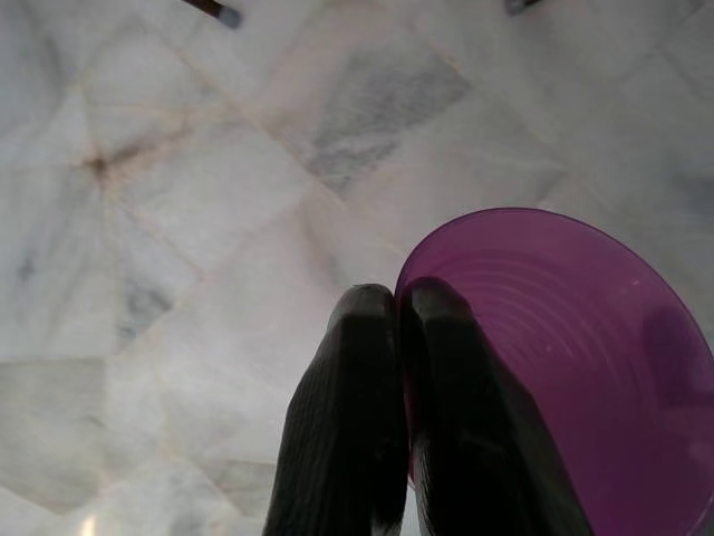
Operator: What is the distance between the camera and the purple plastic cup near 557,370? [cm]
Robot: 12.9 cm.
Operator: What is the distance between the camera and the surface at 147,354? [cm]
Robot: 76.0 cm.
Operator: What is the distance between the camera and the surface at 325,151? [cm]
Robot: 69.7 cm.
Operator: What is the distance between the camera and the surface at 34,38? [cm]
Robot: 79.6 cm.
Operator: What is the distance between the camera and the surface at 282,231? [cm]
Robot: 70.9 cm.
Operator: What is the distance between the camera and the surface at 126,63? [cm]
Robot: 77.2 cm.
